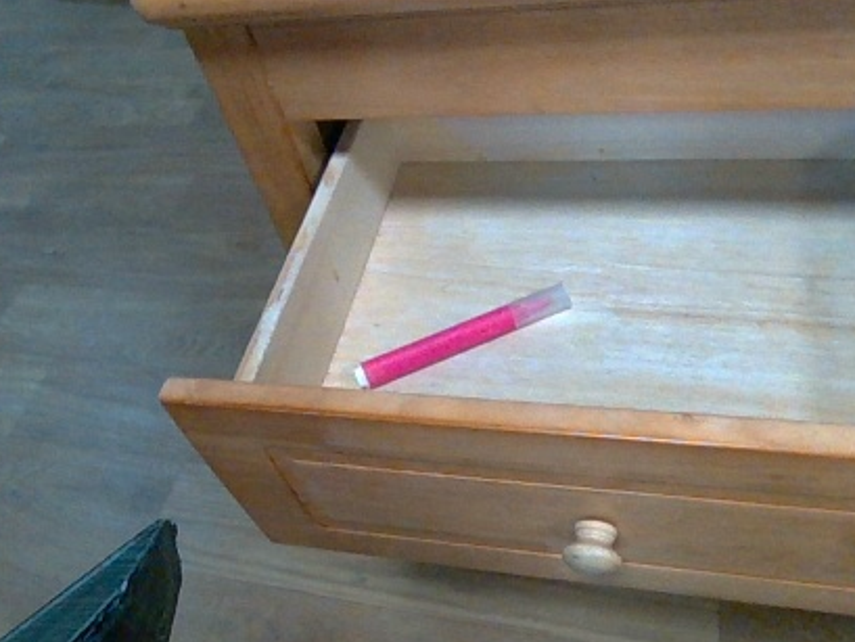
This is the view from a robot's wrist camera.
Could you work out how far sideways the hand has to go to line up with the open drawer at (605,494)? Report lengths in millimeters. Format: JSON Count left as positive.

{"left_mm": -59}

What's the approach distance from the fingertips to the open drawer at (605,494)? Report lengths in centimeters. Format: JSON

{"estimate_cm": 18.9}

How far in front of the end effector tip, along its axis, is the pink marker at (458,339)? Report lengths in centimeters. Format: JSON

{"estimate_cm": 33.8}

